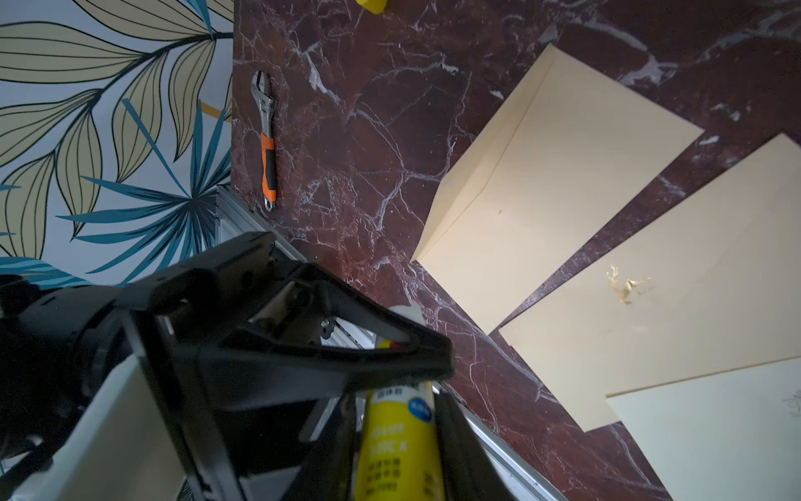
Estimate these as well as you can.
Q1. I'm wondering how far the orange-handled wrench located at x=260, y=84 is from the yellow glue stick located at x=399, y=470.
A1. 19.8 inches

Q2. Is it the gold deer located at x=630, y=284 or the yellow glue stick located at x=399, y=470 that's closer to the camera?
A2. the yellow glue stick

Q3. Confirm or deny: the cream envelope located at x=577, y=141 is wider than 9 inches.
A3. nope

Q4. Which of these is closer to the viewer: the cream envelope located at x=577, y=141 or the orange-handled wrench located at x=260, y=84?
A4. the cream envelope

